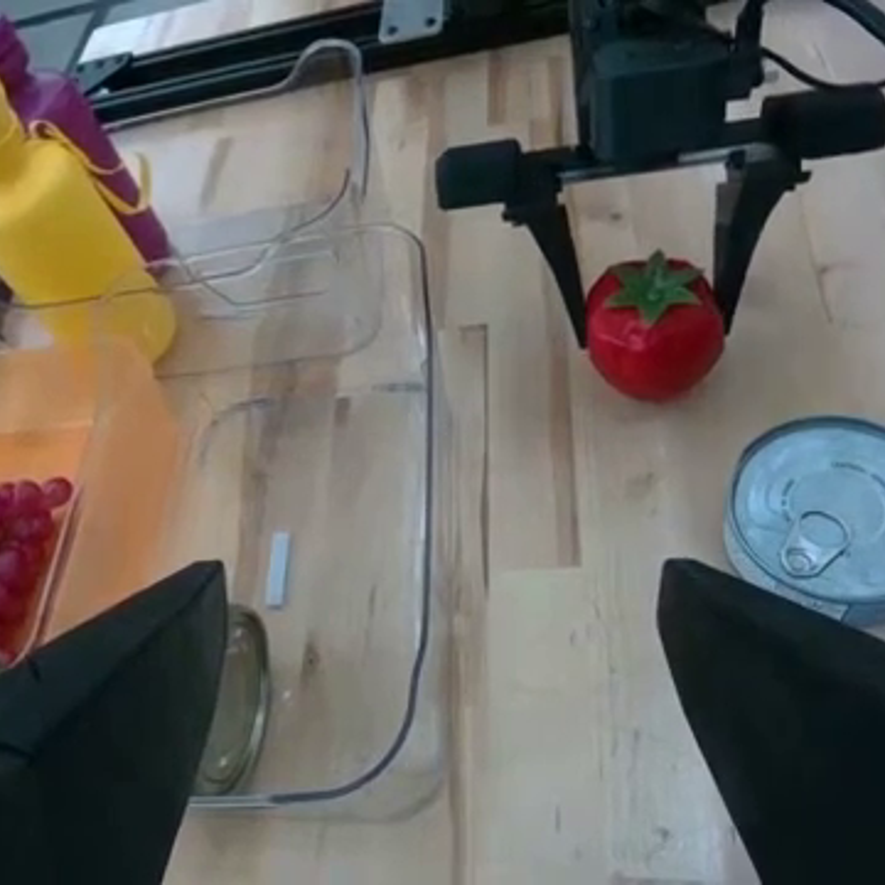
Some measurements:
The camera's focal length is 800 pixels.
### Work out how far the gripper fingertips are from the tuna can near [841, 515].
I estimate 10.9 inches.

### Align with the tomato near [655, 320]: left or right?
Right, no doubt.

### In the approach direction, what's the distance between the fingertips and the tomato near [655, 320]?
Close to 10.2 inches.

